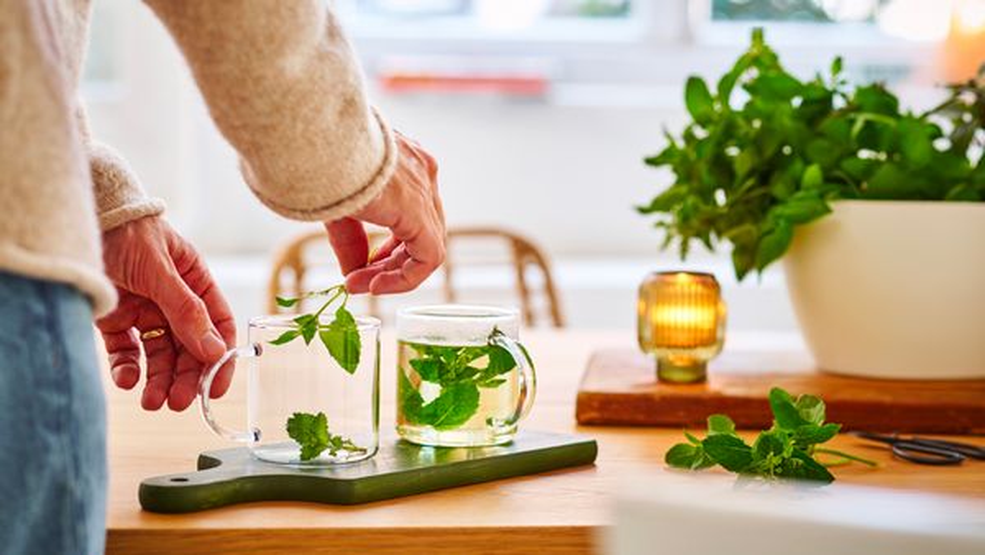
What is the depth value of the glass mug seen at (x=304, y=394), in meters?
1.460 m

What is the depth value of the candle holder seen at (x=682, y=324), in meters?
1.771 m

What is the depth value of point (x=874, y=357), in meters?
1.800 m

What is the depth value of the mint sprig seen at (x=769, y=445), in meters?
1.446 m

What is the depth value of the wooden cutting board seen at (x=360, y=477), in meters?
1.403 m

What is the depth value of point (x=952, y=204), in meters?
1.753 m

